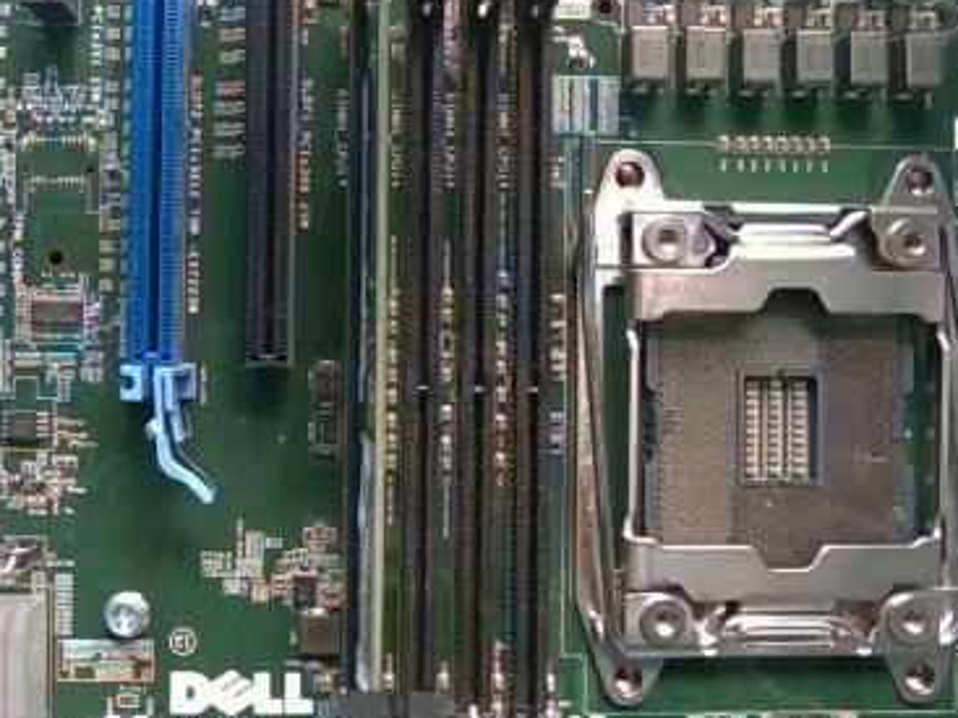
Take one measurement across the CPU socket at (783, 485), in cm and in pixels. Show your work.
Physical size ≈ 8.4 cm
Edges: (780, 656), (788, 205)
Apparent size = √((788 - 780)² + (656 - 205)²) = 451 px
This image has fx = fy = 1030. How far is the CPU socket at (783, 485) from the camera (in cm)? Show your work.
Depth = focal length · physical size / apparent size = 1030 · 8.4 / 451 = 19.2 cm
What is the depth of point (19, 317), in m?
0.193
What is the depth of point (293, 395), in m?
0.194
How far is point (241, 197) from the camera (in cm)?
19.4
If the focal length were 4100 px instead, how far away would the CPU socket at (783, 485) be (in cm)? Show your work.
Depth = focal length · physical size / apparent size = 4100 · 8.4 / 451 = 76.4 cm
